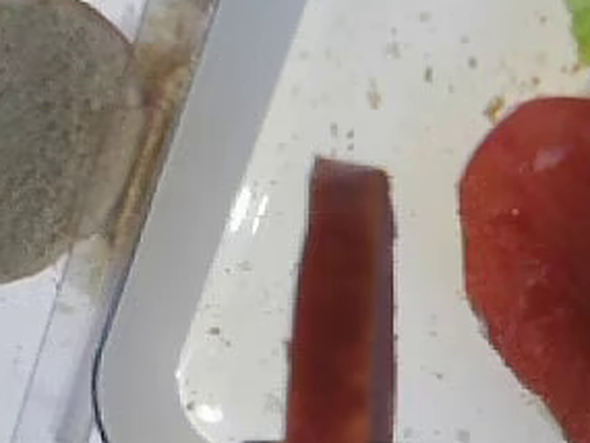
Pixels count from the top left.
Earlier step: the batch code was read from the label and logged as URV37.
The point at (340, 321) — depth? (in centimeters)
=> 10 centimeters
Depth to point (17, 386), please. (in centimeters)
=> 35 centimeters
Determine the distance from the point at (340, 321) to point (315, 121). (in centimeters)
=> 17 centimeters
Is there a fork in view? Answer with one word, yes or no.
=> No
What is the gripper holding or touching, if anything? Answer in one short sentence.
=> No gripper can be clearly seen holding or touching anything.
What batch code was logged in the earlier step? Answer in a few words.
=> Batch code URV37
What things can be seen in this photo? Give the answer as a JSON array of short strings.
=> ["white tray", "dark reddish-brown strip", "red rounded piece", "grey-brown round object", "bit of something green"]
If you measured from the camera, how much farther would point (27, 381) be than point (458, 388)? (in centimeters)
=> 10 centimeters
